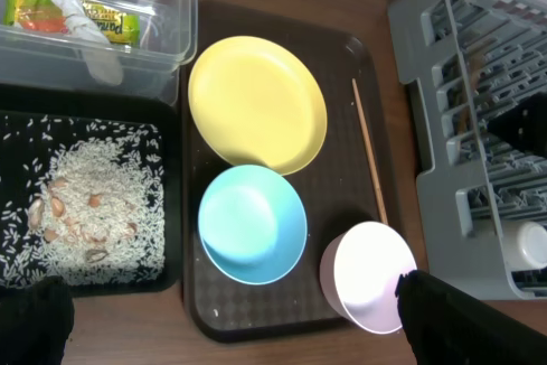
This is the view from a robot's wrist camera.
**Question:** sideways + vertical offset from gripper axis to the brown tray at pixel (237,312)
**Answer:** right 0.2 in, down 9.2 in

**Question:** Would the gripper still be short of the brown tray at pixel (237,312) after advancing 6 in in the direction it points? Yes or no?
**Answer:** yes

